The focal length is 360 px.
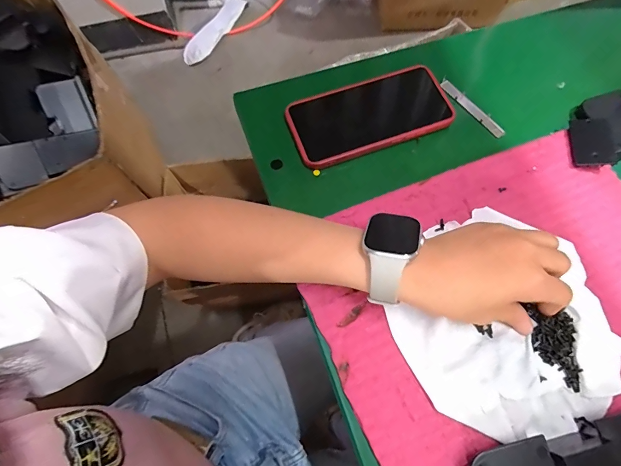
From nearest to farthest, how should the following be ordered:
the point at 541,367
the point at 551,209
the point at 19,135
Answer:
1. the point at 541,367
2. the point at 551,209
3. the point at 19,135

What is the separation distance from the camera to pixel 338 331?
0.961 feet

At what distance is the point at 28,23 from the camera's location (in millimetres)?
744

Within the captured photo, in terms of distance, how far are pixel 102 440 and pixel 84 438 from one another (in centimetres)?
1.3

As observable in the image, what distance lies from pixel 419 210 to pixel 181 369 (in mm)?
383

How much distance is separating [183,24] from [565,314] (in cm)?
175.4

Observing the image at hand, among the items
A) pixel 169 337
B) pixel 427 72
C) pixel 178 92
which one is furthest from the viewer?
pixel 178 92

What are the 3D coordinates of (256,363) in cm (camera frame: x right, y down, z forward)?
(-7.3, 18.6, 51.9)

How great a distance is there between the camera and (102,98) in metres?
0.910

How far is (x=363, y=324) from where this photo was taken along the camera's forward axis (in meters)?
0.292

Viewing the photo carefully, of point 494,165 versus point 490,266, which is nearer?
point 490,266

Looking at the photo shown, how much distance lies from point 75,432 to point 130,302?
93mm

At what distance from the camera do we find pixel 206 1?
1518 mm

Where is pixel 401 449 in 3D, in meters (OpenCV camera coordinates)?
(0.068, 0.159, 0.257)

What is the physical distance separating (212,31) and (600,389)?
64.97 inches

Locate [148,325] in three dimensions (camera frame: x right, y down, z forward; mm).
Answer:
(-445, 260, 1053)

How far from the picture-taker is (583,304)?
0.913 feet

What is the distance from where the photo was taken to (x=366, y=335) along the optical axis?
289 mm

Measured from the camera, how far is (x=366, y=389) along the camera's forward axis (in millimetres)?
275

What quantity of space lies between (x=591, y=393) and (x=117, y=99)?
1.083 m

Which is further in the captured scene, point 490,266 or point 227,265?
point 227,265

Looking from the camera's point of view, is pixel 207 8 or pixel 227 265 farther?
pixel 207 8

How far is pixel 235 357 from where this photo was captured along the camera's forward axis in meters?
0.529
